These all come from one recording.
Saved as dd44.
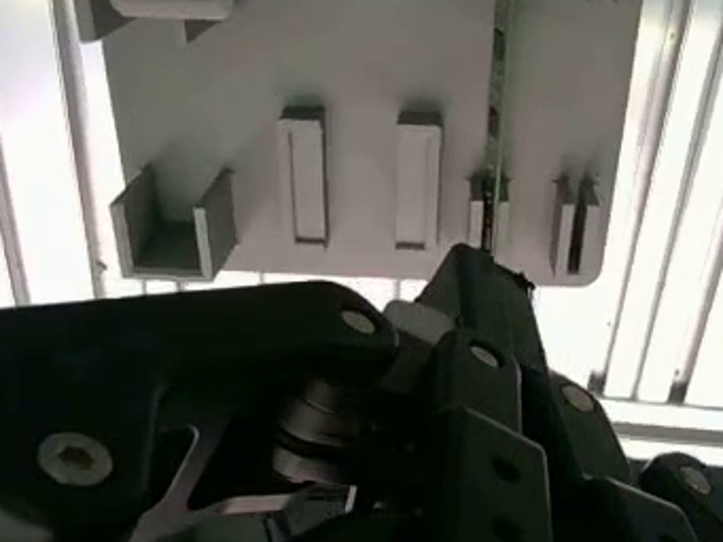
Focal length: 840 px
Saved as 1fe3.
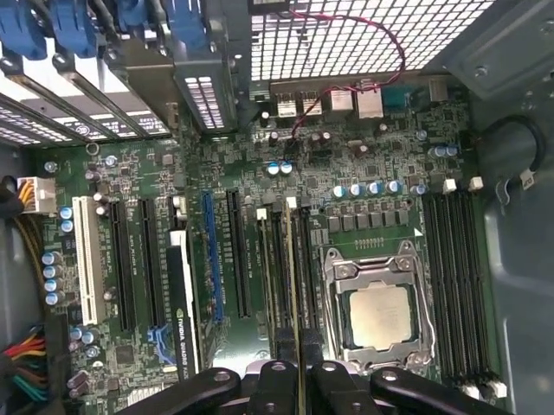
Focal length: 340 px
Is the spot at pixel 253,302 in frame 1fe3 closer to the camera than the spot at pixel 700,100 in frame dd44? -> Yes
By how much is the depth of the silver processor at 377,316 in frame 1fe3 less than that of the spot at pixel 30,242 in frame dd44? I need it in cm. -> 15.6cm
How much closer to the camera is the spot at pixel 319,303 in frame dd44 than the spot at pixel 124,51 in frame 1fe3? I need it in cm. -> 2.5cm
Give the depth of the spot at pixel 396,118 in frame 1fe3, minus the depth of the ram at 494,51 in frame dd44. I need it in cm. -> -6.9cm
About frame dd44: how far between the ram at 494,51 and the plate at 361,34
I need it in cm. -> 5.2cm
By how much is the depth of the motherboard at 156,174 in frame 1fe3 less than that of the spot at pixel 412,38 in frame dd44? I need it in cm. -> 8.4cm
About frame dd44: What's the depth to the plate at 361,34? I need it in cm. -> 33.0cm
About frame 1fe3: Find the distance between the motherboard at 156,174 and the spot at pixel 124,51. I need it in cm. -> 11.6cm
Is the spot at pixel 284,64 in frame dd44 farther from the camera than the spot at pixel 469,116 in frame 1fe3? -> Yes
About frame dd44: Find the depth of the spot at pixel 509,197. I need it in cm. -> 35.3cm
